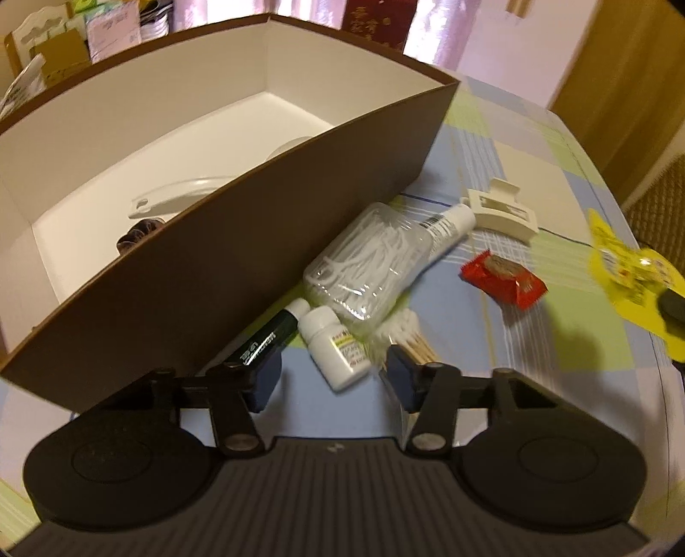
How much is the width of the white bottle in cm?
3
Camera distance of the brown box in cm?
14
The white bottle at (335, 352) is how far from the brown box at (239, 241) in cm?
9
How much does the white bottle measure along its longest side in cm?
5
